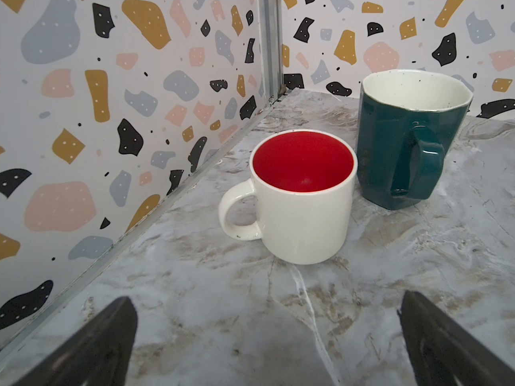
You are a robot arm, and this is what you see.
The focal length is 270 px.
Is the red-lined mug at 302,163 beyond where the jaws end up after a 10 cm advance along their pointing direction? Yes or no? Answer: yes
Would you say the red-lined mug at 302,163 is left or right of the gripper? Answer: right
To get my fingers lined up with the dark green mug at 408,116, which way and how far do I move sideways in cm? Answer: right 10.3
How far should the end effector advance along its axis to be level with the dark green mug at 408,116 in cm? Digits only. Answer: 12.8
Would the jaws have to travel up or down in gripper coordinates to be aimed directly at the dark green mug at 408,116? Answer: up
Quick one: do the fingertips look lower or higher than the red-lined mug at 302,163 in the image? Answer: lower
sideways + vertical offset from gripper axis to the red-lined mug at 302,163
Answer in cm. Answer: right 3.1 / down 3.0
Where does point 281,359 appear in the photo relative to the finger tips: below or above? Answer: below
